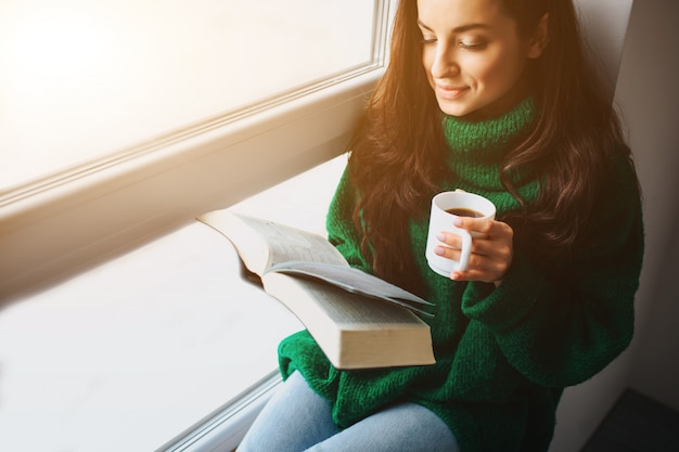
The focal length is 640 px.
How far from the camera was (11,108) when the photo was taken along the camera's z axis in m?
0.78

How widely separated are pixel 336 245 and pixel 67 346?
0.51 m

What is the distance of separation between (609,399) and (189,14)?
1410mm

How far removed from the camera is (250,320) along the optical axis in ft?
4.75

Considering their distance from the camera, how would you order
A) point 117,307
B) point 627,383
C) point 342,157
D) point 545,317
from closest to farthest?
point 545,317 → point 117,307 → point 342,157 → point 627,383

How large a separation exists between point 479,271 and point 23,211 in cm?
57

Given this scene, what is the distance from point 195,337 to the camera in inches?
52.8

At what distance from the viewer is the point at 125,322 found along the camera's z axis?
3.99 ft

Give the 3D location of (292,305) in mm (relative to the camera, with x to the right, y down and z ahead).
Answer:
(-57, 96, 776)

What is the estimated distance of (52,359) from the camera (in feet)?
3.71

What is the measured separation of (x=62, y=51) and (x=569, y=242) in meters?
0.74

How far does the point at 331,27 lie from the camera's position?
1.21m

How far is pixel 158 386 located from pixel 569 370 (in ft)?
2.57

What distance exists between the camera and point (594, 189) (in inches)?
36.4

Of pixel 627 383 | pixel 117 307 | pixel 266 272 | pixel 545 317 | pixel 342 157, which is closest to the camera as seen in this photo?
pixel 266 272

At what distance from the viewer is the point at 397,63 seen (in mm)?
1015

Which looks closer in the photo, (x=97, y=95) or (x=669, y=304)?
(x=97, y=95)

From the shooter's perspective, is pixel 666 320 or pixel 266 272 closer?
pixel 266 272

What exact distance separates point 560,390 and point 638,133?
0.48 m

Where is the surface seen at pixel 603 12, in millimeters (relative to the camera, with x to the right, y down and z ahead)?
(402, -325, 978)

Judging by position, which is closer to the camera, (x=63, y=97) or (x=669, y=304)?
(x=63, y=97)

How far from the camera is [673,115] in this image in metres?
1.28

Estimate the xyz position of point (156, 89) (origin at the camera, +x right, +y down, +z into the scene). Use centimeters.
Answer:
(-27, -20, 93)
